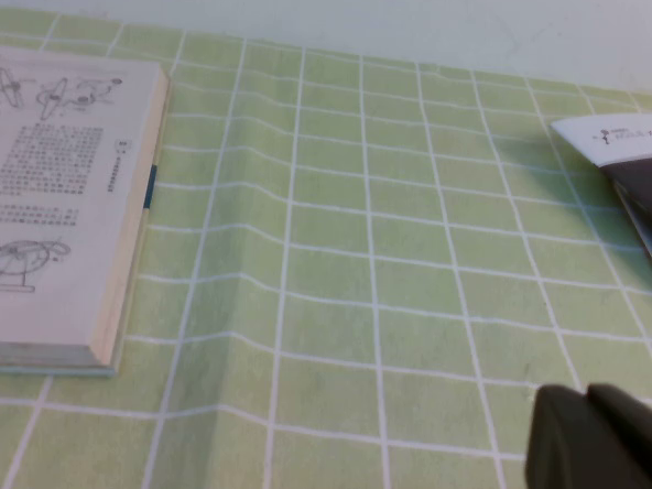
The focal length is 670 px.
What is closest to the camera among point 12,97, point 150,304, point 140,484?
point 140,484

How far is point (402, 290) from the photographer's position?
0.351 metres

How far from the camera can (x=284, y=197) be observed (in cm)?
39.4

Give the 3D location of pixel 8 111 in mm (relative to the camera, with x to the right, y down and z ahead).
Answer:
(-182, -76, 385)

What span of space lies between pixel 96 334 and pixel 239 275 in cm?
7.7

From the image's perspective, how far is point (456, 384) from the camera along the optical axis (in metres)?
0.308

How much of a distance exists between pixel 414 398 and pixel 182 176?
0.625 ft

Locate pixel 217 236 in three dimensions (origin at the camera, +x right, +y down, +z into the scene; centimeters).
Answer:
(-5.7, -0.4, 35.2)

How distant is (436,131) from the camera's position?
0.492m

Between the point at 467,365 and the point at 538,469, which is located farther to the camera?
the point at 467,365

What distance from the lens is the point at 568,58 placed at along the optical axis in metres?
0.588

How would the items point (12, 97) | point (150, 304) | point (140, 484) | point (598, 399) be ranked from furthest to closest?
1. point (12, 97)
2. point (150, 304)
3. point (140, 484)
4. point (598, 399)

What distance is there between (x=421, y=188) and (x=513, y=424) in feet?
0.584

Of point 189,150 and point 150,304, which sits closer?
point 150,304

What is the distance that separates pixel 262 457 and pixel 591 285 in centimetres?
22.4

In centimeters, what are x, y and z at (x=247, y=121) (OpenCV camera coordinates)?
(-5.3, -8.2, 44.7)

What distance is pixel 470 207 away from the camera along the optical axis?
16.72 inches

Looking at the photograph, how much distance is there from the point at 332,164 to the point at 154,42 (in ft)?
0.620

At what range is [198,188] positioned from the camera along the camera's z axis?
0.385m

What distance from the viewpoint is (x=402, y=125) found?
490mm

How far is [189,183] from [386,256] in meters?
0.121

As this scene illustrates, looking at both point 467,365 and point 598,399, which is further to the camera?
point 467,365

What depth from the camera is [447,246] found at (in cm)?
38.9
